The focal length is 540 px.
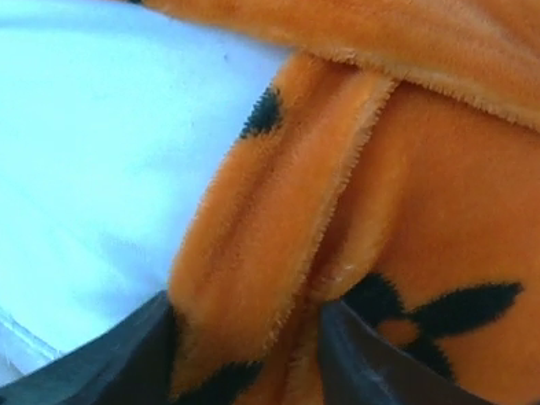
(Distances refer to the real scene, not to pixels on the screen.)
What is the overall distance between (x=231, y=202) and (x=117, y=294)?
45 millimetres

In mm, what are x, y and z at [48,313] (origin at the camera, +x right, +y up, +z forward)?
(-64, -32, 152)

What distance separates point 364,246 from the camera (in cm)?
13.5

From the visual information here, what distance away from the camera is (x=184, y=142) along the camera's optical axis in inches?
5.25

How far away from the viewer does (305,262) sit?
0.127 meters

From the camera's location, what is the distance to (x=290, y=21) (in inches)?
5.10

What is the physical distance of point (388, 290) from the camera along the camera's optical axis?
14.4cm

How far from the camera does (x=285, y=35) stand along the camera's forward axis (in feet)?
0.427

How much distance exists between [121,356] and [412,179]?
84 mm

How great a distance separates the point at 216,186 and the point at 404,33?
2.28 inches

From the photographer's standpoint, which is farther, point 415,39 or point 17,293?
point 17,293

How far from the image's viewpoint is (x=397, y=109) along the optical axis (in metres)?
0.136

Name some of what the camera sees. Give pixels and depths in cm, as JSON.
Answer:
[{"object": "pillowcase", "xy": [287, 254], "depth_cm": 12.5}, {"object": "pillow", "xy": [69, 131], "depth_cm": 13.7}]

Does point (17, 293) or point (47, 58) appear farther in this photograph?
point (17, 293)

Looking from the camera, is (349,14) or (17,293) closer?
(349,14)

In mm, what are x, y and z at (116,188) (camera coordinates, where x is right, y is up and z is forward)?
(-39, 3, 136)

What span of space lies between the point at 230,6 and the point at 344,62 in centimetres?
3.0

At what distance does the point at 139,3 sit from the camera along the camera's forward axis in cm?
13.2
